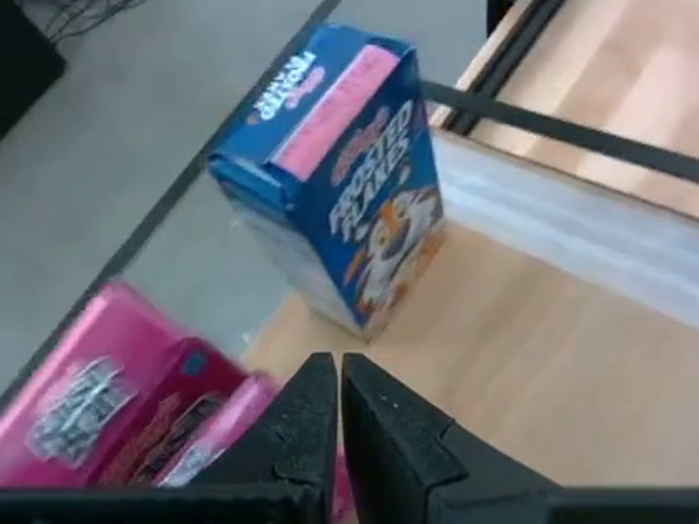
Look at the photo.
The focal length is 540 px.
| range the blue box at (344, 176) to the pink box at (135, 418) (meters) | 0.101 |
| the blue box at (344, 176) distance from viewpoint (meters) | 0.183 |
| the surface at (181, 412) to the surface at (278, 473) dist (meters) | 0.111 |
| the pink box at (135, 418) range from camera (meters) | 0.141 |
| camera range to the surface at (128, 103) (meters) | 2.028 |
